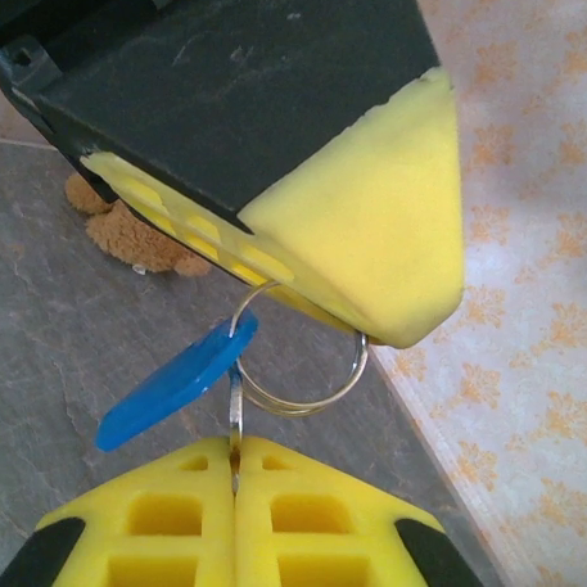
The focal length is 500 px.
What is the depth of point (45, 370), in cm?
43.7
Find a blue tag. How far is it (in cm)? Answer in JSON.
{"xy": [190, 374], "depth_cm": 9.5}
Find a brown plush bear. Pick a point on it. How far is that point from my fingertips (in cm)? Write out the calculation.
Where the fingertips would meet: pixel (239, 463), depth ≈ 9.3 cm
Brown plush bear: pixel (122, 236), depth ≈ 54.0 cm
Ahead = object depth - fingertip depth = 54.0 - 9.3 = 44.7 cm
Right of the fingertips ≈ -12.4 cm
Down from the fingertips ≈ -7.6 cm
Straight-line distance = √(ahead² + right² + down²) = √(44.7² + (-12.4)² + (-7.6)²) = 47.0 cm
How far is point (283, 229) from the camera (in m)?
0.06
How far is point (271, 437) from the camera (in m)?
0.51
